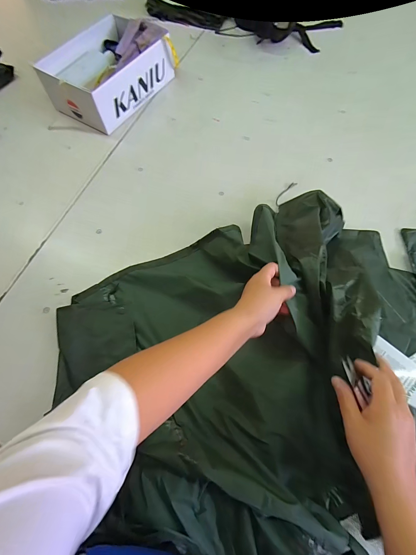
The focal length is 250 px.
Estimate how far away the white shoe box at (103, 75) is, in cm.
83.7
